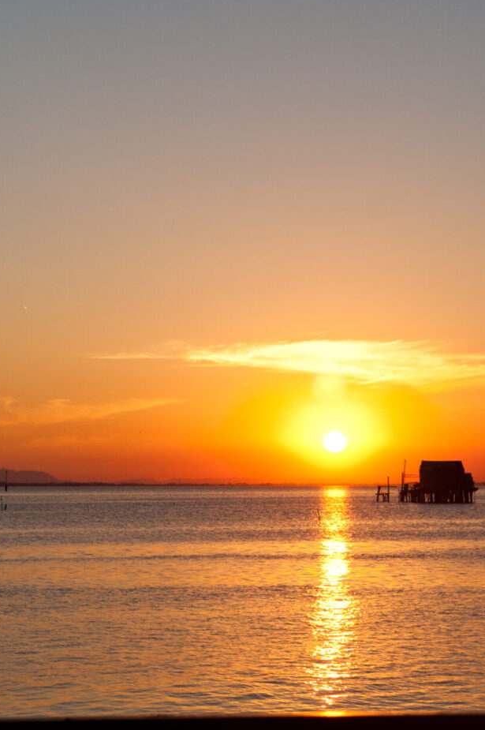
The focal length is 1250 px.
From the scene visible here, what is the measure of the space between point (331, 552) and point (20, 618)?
1374 inches

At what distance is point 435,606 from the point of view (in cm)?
3170

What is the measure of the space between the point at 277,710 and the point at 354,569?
105 feet

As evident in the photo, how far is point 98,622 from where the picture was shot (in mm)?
27193

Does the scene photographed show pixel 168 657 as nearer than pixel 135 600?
Yes

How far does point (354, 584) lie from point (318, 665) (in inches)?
770

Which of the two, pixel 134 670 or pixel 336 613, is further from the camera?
pixel 336 613

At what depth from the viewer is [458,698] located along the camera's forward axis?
683 inches

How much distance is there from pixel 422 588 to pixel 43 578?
39.9ft

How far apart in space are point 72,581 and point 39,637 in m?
15.6

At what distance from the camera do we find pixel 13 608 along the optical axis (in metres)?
30.1

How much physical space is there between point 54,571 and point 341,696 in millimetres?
27978

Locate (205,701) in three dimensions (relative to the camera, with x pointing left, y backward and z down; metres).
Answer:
(0.51, -16.99, 4.63)

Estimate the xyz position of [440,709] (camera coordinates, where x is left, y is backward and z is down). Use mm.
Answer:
(-2792, -17285, 4883)

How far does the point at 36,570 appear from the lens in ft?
147

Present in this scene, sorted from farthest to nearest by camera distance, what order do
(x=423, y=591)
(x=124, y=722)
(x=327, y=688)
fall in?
(x=423, y=591)
(x=327, y=688)
(x=124, y=722)

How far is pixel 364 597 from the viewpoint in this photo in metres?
34.8

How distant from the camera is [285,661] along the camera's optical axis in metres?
21.2

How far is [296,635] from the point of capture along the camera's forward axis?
987 inches

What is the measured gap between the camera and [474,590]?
37.1 m

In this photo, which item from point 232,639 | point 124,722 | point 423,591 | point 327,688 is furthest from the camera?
point 423,591

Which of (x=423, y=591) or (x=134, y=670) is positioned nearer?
(x=134, y=670)

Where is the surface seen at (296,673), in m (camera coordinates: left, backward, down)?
(-0.85, -19.74, 4.95)
